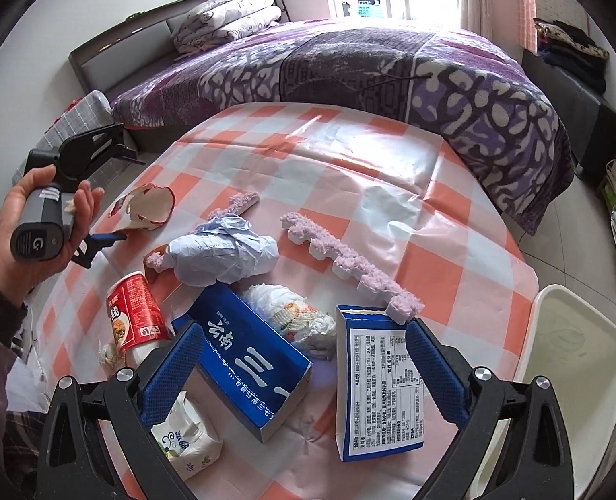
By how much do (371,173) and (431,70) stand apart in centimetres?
24.4

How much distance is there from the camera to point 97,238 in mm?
223

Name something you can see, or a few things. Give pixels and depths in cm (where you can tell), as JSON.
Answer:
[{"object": "bed", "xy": [387, 72], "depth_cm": 31.8}, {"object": "red cup", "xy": [135, 309], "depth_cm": 17.2}, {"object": "blue box", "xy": [250, 365], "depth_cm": 14.1}, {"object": "white bin", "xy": [568, 353]}, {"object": "label-side-up box", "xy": [375, 390], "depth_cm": 12.5}, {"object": "purple foam strip", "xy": [347, 265], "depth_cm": 18.3}]

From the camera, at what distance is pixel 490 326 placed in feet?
0.500

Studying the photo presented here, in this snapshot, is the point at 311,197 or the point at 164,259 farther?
the point at 311,197

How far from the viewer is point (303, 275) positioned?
20.9 cm

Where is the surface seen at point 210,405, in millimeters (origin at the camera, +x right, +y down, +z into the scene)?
(-77, 123, 157)

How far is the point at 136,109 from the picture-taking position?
737 mm

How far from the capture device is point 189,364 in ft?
0.288

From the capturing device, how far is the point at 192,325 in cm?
9.7

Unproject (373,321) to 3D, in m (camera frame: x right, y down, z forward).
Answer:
(0.041, 0.045, 0.148)

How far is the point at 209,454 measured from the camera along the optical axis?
0.119 m

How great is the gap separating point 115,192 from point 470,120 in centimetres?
135.6

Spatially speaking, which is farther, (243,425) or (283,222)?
(283,222)

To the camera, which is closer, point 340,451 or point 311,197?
point 340,451

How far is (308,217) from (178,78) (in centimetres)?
77.6

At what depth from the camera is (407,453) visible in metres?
0.116

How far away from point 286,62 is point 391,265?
454mm
